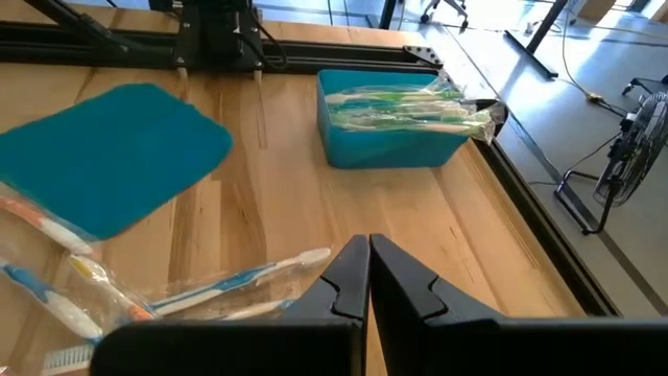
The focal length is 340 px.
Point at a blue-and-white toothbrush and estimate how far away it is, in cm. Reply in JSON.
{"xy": [180, 302], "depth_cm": 28.1}
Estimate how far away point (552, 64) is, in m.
2.800
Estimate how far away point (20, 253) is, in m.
0.287
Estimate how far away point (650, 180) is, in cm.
200.5
